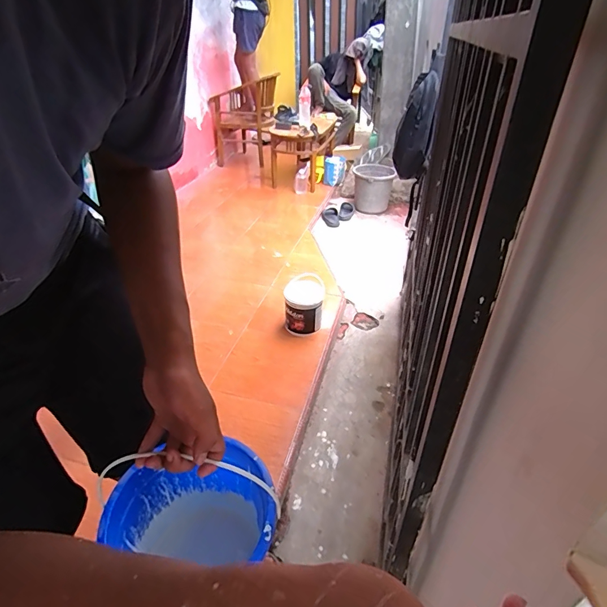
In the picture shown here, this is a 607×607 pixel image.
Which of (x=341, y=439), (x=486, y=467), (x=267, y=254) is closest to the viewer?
(x=486, y=467)

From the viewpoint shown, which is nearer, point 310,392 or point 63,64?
point 63,64

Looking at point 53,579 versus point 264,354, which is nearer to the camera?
point 53,579

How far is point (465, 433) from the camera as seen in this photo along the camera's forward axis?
549mm

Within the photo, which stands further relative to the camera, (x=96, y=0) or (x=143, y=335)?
(x=143, y=335)

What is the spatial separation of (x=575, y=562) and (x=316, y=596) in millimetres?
114

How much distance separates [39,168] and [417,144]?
151.7cm

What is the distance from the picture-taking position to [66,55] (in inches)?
8.69

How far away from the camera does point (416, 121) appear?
4.905 ft

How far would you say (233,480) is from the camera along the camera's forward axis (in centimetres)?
63.0

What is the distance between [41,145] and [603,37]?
453mm

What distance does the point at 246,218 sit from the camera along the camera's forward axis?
271.4cm

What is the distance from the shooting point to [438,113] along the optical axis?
1408 millimetres

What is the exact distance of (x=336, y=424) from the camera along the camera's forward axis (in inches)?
56.65

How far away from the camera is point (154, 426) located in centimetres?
46.1

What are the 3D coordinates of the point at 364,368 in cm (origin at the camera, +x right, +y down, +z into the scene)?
(25.8, 27.2, 164.3)

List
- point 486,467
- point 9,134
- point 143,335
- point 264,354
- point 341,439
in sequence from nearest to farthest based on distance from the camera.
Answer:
point 9,134 < point 143,335 < point 486,467 < point 341,439 < point 264,354

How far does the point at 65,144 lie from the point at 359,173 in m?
2.636

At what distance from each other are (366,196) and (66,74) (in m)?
2.675

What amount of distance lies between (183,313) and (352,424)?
3.708 ft

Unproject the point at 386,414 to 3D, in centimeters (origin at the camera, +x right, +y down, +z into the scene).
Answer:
(31.2, 41.8, 147.0)

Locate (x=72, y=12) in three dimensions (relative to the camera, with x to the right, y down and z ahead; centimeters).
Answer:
(-12.4, -15.5, 20.9)

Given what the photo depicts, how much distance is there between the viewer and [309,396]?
1.475 m
